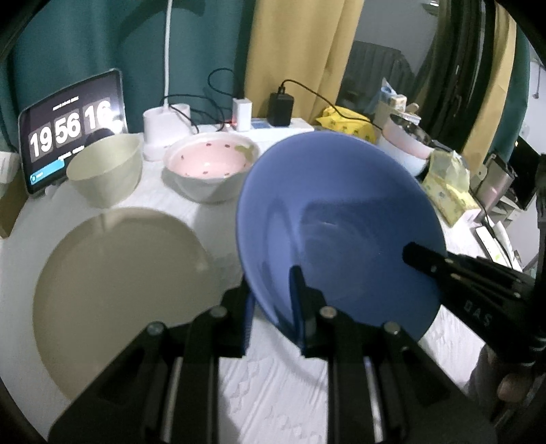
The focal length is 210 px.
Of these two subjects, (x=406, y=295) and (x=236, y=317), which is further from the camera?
(x=406, y=295)

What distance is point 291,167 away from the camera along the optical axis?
15.8 cm

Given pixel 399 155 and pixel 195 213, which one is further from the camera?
pixel 399 155

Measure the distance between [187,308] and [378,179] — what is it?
20.2cm

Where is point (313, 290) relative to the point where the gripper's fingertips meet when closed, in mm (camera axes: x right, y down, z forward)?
(20, -1, -36)

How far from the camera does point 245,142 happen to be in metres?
0.279

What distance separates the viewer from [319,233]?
0.197m

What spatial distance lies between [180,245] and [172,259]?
0.61 inches

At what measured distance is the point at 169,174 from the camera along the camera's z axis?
29.0cm

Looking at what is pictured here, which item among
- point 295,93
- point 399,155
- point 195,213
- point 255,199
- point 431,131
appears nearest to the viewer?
point 255,199

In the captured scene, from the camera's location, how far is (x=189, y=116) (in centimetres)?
34.2

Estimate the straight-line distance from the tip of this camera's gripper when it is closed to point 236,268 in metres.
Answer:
0.080

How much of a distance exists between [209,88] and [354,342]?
0.463 meters

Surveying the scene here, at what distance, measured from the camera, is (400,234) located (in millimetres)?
169

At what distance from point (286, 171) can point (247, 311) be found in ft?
0.351

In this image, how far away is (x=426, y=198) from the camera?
145mm

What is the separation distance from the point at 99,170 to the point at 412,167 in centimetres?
55.2

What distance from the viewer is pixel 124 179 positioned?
0.212m

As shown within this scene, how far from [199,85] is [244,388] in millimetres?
478

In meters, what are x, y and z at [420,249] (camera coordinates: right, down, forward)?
(0.121, 0.023, 0.137)

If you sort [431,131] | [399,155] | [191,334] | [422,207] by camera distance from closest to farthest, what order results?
1. [191,334]
2. [422,207]
3. [399,155]
4. [431,131]

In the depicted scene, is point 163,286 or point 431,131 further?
point 431,131

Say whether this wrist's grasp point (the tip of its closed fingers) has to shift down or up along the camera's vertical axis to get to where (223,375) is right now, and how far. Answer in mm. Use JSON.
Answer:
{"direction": "down", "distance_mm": 87}

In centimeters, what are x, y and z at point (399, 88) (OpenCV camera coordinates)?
(70.2, -72.2, 82.2)

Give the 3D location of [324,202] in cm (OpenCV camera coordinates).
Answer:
(5.0, -1.7, 19.5)

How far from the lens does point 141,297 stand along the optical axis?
15.6 cm

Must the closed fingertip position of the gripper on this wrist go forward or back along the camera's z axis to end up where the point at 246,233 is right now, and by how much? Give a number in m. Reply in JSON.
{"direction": "back", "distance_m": 0.025}
